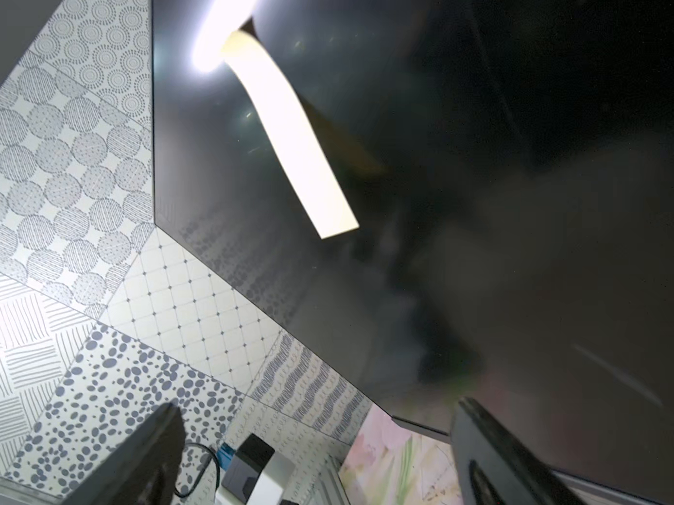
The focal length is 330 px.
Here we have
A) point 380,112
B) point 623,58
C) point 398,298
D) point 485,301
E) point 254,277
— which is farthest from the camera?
point 254,277

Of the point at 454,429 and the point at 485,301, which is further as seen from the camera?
the point at 485,301

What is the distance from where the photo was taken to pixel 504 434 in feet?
0.276

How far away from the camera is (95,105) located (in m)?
0.595

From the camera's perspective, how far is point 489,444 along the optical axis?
0.268 feet

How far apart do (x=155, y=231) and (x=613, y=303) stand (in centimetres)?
71.6

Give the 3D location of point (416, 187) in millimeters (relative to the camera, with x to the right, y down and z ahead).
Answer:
(27, -22, 116)

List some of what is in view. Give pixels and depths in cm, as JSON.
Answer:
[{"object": "note", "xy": [290, 134], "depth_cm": 11.7}]

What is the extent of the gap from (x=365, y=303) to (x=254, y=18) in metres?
0.155

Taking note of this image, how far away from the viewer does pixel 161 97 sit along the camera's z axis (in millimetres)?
149

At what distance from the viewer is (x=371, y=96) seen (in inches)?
3.80

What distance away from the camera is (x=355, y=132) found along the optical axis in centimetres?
11.0

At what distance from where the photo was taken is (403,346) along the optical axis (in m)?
0.231

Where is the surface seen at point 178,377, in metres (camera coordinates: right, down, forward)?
(-0.344, 0.250, 0.695)

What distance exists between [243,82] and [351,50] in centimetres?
4.7

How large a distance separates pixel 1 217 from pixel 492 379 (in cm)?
81.5

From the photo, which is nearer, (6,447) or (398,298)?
(398,298)

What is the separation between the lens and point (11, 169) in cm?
56.0
